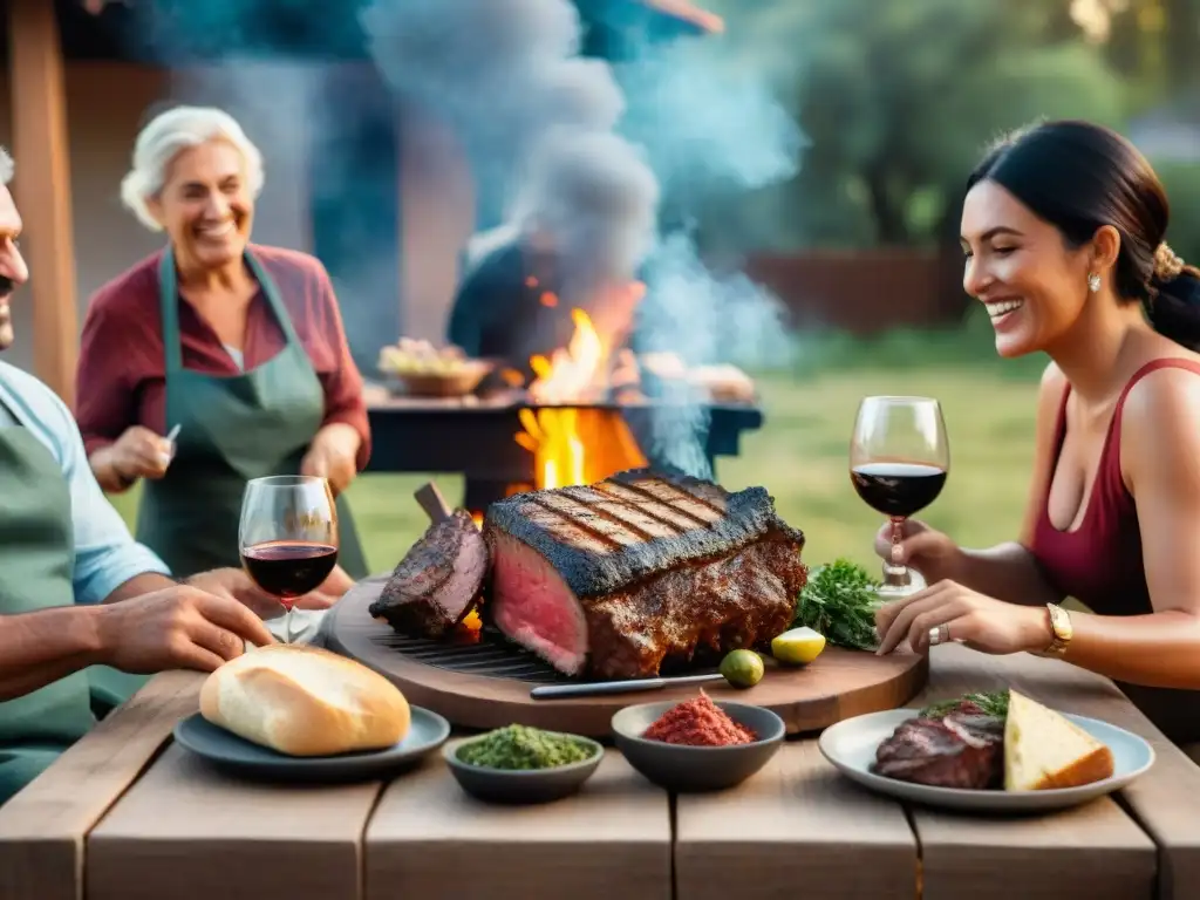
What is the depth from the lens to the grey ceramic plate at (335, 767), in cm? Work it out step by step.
Edges: (175, 739), (451, 731)
Actual size parallel to the image plane: about 33.6 cm
Apparent size = sqrt((451 - 175)^2 + (739 - 731)^2) = 276 px
Focal length: about 1430 px
Depth = focal length * actual size / apparent size = 1430 * 33.6 / 276 = 174.1 cm
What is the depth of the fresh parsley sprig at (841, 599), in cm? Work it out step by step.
Edges: (839, 558), (839, 646)
Actual size parallel to the image plane: about 14.5 cm
Apparent size = 646 - 558 = 88 px
Depth = focal length * actual size / apparent size = 1430 * 14.5 / 88 = 235.6 cm
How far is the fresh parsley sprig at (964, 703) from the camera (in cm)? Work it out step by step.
Edges: (920, 710), (1007, 710)
Actual size parallel to the image plane: about 11.0 cm
Apparent size = 1007 - 920 = 87 px
Depth = focal length * actual size / apparent size = 1430 * 11.0 / 87 = 180.8 cm
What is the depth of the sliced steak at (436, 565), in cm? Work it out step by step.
Edges: (477, 524), (398, 631)
Actual size parallel to the image plane: about 21.5 cm
Apparent size = sqrt((477 - 398)^2 + (631 - 524)^2) = 133 px
Depth = focal length * actual size / apparent size = 1430 * 21.5 / 133 = 231.2 cm
